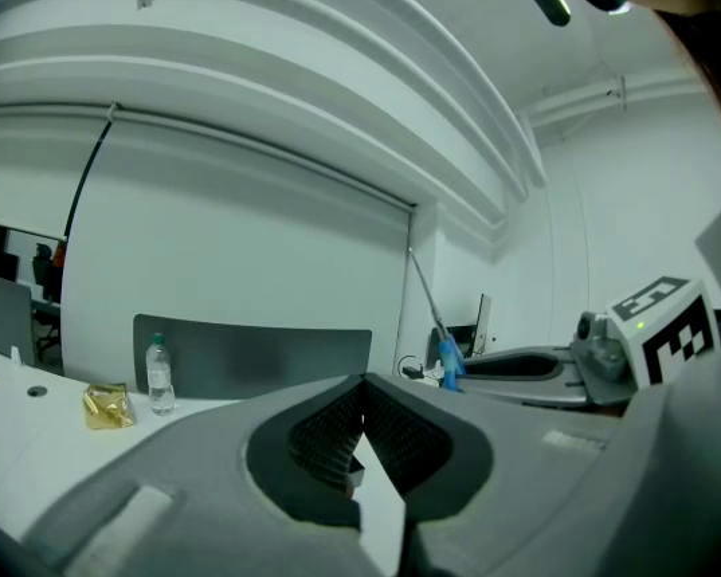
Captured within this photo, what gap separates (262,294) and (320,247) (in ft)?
1.17

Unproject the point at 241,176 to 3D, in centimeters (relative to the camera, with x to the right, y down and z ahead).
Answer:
(-54.3, -49.8, 76.3)

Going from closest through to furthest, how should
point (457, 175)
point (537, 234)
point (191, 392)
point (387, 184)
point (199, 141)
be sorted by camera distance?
point (191, 392) → point (199, 141) → point (387, 184) → point (457, 175) → point (537, 234)

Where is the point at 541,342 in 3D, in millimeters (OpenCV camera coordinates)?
(1564, 498, 1381)

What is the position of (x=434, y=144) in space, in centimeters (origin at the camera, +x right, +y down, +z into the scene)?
(44.9, -87.9, 102.0)

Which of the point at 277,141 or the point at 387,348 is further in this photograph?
the point at 387,348

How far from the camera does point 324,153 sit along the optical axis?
88.3 centimetres

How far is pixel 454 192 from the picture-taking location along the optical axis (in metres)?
1.36

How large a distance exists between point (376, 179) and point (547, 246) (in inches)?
65.33

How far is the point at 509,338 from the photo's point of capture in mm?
1586

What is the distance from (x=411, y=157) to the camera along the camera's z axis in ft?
3.53

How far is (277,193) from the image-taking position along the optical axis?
0.86 m

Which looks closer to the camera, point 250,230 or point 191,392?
point 191,392

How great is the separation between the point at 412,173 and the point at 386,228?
0.37m

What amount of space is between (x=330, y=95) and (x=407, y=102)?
48.9cm

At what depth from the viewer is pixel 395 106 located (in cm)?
84.2

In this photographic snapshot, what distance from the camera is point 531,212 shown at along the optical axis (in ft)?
5.00

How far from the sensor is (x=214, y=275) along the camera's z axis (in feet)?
2.41

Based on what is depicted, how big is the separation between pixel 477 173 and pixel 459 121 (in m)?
0.75

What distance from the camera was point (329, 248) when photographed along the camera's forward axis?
1.01 meters

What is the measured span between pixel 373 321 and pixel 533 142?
1.94 metres

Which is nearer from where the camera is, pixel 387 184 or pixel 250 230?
pixel 250 230

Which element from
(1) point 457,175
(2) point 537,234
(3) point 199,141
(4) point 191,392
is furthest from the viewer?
(2) point 537,234
